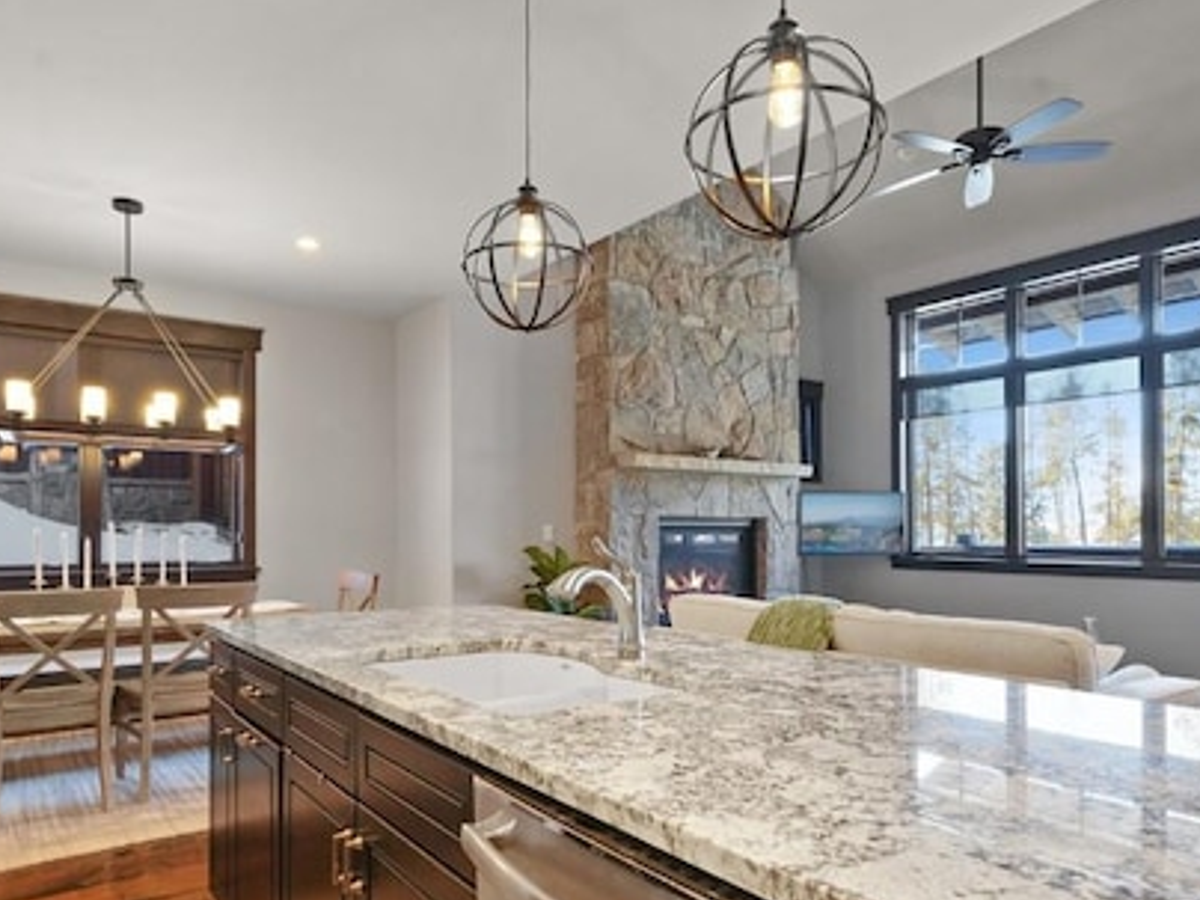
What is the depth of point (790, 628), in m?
3.301
